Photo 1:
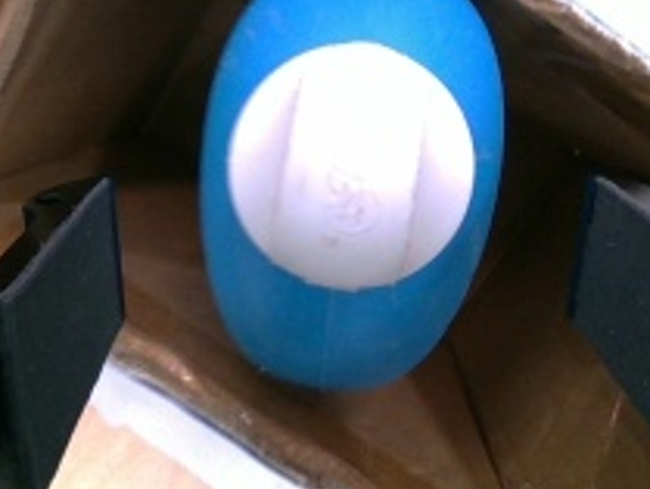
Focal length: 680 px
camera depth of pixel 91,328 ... 9.1 cm.
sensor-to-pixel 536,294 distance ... 23.0 cm.
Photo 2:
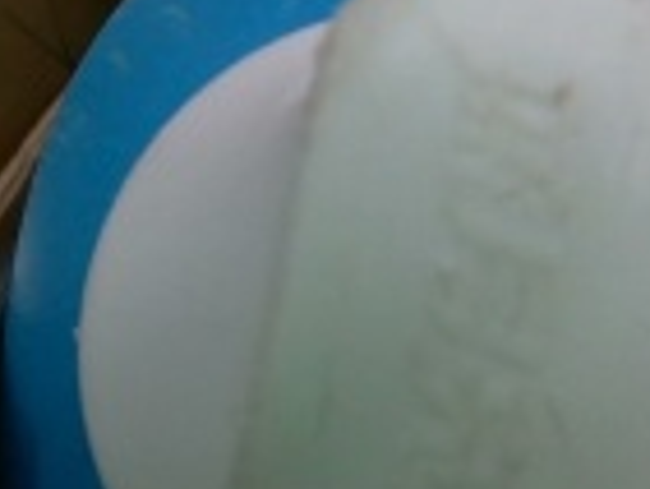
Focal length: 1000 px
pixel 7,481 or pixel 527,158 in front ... Pixel 527,158.
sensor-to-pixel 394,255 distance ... 5.8 cm.
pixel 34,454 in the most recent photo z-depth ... 8.6 cm.
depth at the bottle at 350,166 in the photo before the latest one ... 10.0 cm.
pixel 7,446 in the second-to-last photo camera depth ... 7.0 cm.
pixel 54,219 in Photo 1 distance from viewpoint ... 8.3 cm.
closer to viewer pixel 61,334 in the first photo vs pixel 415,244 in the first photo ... Pixel 61,334 in the first photo.
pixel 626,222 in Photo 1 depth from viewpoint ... 9.4 cm.
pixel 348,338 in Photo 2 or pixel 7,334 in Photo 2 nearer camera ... Pixel 348,338 in Photo 2.
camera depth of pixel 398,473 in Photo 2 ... 6.1 cm.
